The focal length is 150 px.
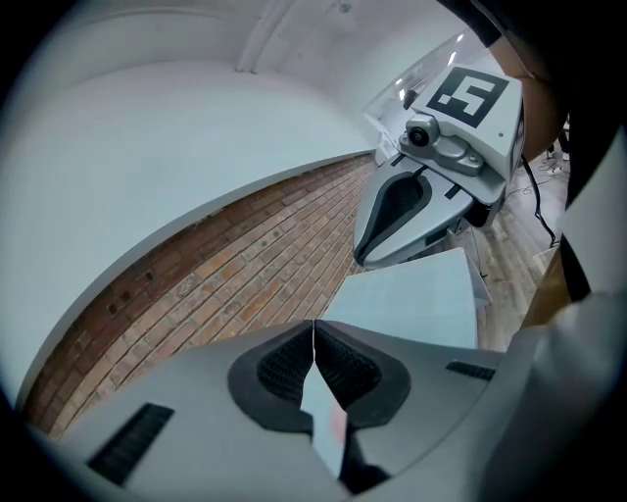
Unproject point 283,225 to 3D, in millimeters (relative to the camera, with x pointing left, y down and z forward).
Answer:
(177, -111, 823)

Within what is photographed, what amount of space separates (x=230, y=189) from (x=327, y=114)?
192.9 centimetres

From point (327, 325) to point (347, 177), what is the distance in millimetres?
1640

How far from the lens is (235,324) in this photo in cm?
52.1

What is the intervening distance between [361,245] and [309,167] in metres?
1.050

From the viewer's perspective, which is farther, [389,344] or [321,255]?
[321,255]

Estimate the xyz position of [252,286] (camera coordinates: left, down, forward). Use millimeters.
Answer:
(278, 184, 615)

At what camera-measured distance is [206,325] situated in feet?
1.496

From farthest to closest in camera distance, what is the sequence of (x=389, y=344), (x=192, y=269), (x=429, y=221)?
(x=192, y=269) > (x=429, y=221) > (x=389, y=344)

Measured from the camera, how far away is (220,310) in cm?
50.8

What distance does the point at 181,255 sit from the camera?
18.92 inches

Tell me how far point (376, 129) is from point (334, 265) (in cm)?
300.1

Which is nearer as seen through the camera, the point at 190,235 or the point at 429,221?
the point at 429,221

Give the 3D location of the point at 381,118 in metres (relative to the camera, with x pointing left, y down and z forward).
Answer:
(-1.566, -2.986, 2.643)

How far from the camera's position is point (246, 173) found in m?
0.615

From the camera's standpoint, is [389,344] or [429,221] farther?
[429,221]

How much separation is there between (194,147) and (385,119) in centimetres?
395.5

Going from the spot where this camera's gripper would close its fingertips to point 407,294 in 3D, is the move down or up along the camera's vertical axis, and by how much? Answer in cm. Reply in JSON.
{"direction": "down", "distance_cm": 13.2}

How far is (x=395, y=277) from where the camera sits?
61.5cm

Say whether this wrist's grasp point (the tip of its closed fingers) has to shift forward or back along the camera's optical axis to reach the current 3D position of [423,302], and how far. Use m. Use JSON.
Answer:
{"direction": "forward", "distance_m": 0.295}

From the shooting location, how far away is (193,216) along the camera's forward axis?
0.470m

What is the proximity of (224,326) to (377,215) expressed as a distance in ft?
2.156

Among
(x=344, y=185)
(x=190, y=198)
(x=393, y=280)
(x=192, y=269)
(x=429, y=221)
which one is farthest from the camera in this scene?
(x=344, y=185)

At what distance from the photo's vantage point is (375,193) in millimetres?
134

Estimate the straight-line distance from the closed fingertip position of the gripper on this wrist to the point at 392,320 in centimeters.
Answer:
46.5

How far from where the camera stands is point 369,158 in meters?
2.343

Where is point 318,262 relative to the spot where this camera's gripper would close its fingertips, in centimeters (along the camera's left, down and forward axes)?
(-1.7, 4.8, 77.3)
